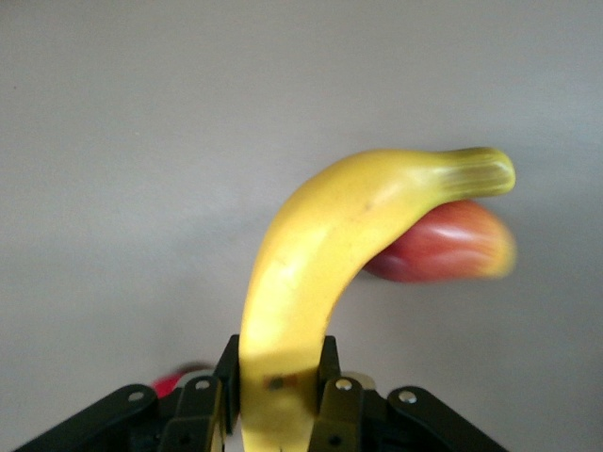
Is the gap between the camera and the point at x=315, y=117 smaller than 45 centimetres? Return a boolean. True
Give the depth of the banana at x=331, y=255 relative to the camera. Its depth is about 11.7 centimetres.
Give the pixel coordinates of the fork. The camera can't see the fork from here.
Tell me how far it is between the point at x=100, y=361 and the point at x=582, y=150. Roughly 45.1 centimetres in a straight line.
